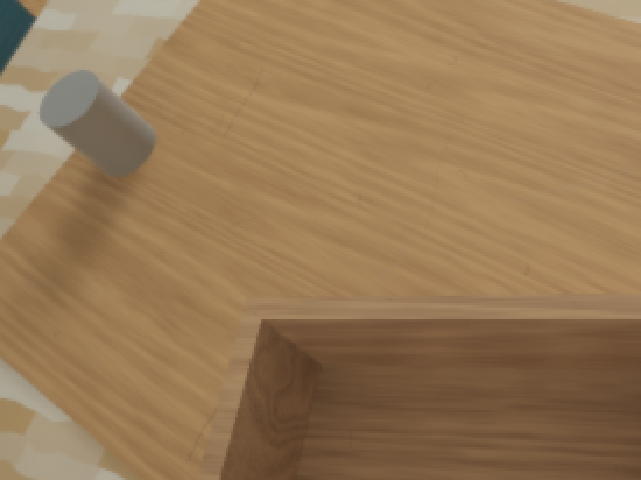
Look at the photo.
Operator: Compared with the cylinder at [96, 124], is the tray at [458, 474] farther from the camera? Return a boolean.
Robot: false
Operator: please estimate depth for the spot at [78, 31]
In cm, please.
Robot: 43.0
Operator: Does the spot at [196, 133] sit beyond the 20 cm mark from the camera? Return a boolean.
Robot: true
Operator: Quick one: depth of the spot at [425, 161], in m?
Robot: 0.291
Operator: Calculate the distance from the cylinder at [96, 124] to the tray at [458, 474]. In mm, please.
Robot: 196
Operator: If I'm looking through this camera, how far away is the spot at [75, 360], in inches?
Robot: 12.7
